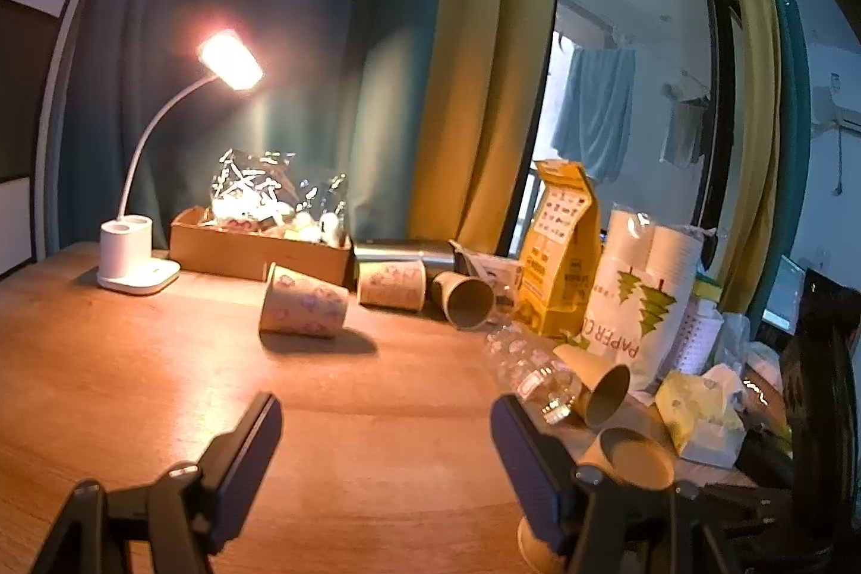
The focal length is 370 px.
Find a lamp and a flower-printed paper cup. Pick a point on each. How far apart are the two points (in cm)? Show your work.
Lamp: at (129, 268), depth ≈ 37.0 cm
Flower-printed paper cup: at (308, 306), depth ≈ 34.7 cm
Gap across the image ≈ 24.3 cm
Depth gap = 37.0 - 34.7 = 2.3 cm
Total distance = sqrt(gap across the image^2 + depth gap^2) = sqrt(24.3^2 + 2.3^2) = 24.4 cm
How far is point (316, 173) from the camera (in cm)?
56.2
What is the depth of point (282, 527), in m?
0.17
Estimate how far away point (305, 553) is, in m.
0.16
